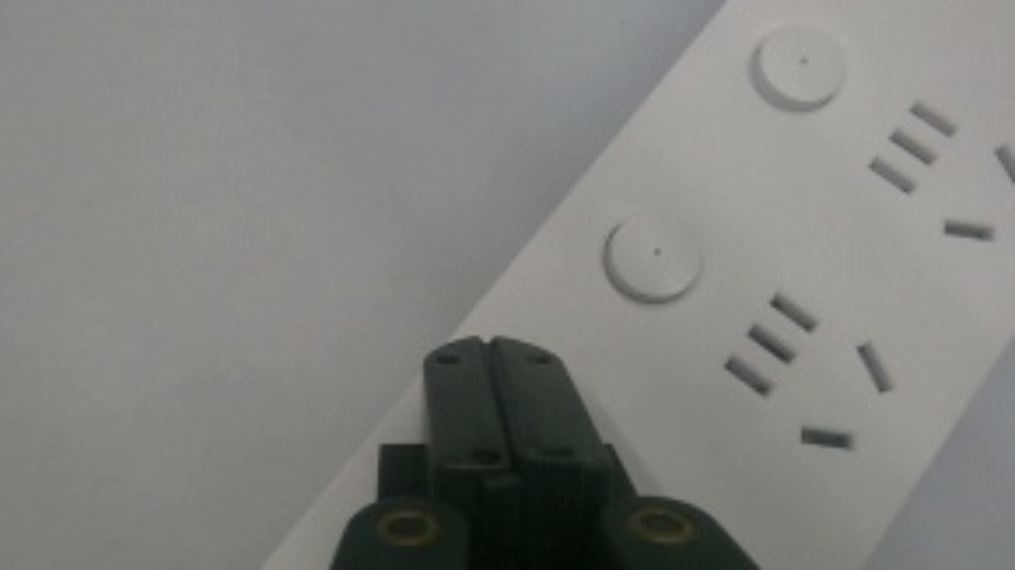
Question: How far into the scene is the round button seen at column 803, row 57, counting from the camera? Roughly is fine.
Answer: about 12 centimeters

